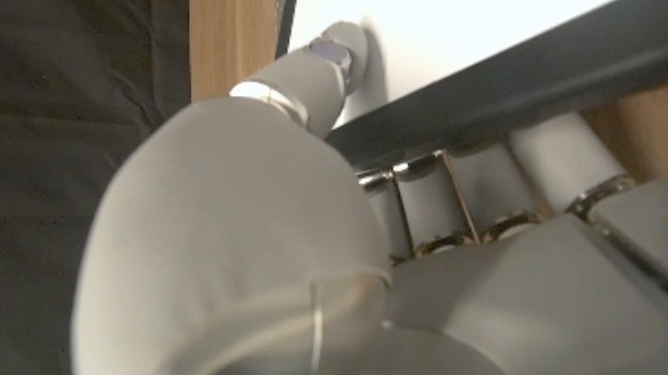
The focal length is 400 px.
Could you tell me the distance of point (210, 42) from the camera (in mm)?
483

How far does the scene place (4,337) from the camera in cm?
45.1

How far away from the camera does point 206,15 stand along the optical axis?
48.9cm

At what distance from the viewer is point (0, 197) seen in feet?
1.458

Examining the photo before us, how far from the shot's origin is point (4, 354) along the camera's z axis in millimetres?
452

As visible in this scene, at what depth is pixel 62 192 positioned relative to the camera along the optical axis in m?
0.476

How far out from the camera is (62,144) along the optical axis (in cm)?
47.5

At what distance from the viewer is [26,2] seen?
1.486ft

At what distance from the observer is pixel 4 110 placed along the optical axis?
444mm
